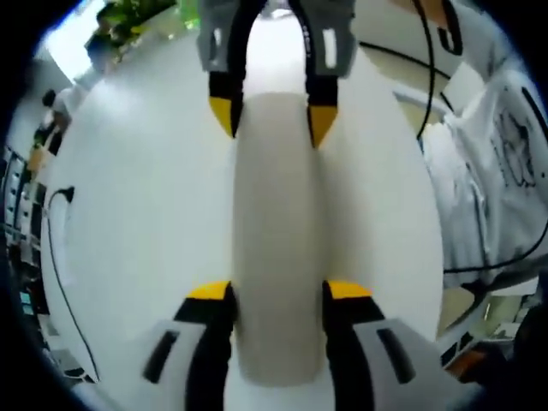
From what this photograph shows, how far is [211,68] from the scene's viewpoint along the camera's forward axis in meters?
0.096

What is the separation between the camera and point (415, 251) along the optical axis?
4.80 inches

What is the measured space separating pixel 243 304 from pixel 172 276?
0.272 ft

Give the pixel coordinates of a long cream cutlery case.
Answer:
(278, 248)

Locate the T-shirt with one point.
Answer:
[505, 163]

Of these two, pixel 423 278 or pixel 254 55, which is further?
pixel 254 55

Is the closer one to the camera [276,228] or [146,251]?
[276,228]

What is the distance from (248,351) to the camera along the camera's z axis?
82 millimetres

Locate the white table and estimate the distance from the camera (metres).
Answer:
[145,197], 0.153 metres

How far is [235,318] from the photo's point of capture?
0.304 feet

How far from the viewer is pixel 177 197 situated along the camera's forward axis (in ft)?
0.491

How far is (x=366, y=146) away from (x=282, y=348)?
176mm

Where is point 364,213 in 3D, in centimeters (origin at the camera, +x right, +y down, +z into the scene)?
(6.9, 0.8, 13.5)

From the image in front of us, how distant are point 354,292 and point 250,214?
0.076 metres

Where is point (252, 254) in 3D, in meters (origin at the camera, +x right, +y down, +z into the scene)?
(-0.016, 0.029, 0.100)

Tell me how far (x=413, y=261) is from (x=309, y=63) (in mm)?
177

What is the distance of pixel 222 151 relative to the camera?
0.520 ft

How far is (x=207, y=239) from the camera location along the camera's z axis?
0.452 ft

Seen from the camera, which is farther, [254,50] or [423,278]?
[254,50]

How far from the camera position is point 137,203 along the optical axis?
0.500 feet
